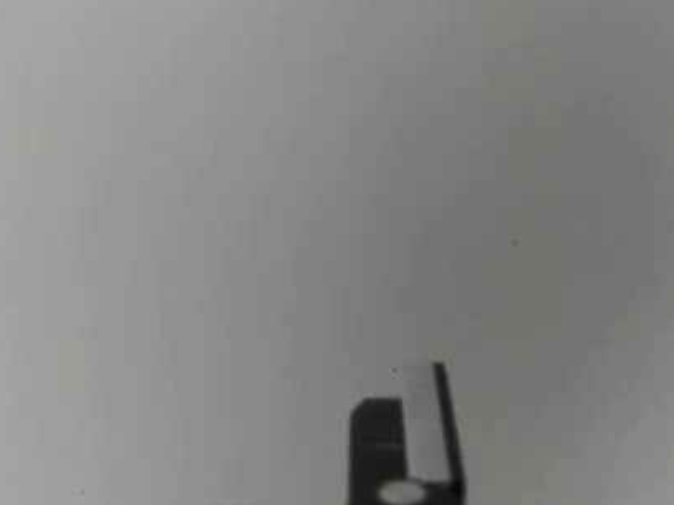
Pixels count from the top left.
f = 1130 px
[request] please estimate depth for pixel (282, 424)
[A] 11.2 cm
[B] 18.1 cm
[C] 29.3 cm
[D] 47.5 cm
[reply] D
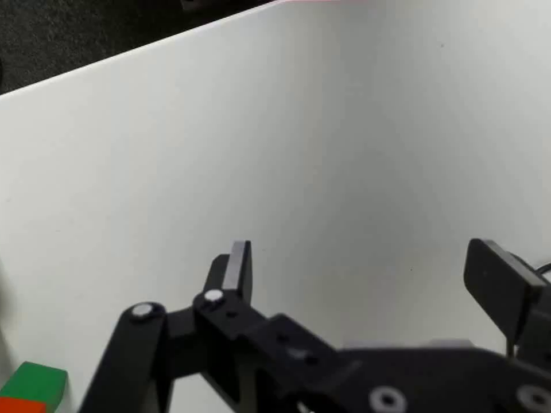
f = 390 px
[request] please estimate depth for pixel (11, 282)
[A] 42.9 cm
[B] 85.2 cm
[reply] A
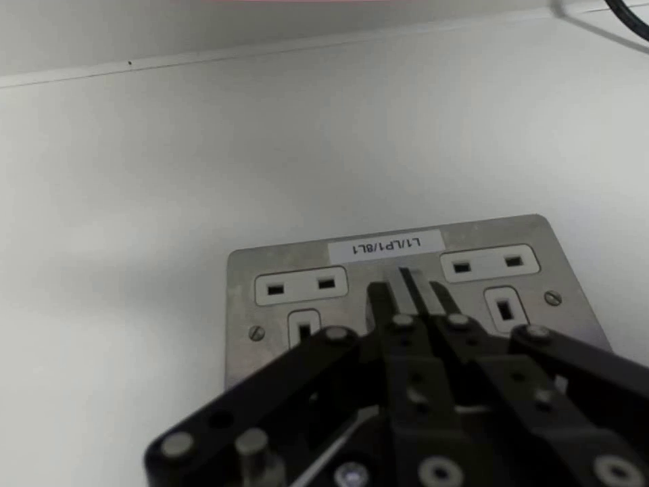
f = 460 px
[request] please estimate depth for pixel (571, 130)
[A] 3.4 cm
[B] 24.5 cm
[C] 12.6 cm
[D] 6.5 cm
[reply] B
